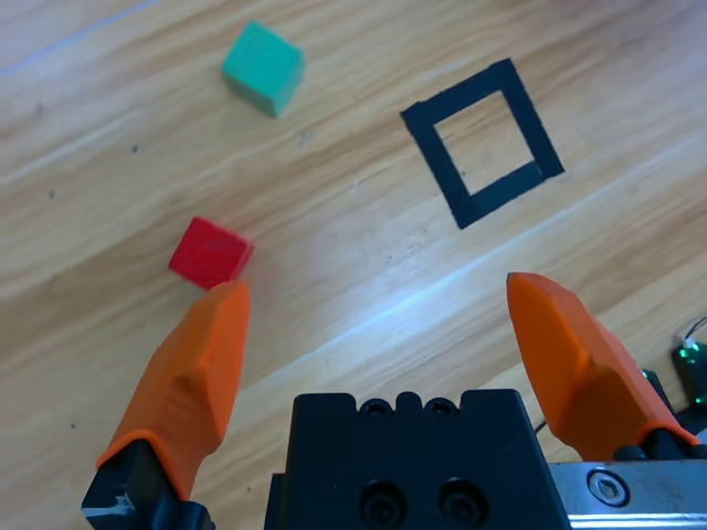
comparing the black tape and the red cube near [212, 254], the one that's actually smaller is the red cube.
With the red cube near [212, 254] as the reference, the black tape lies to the right in the picture.
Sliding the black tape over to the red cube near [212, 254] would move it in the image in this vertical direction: down.
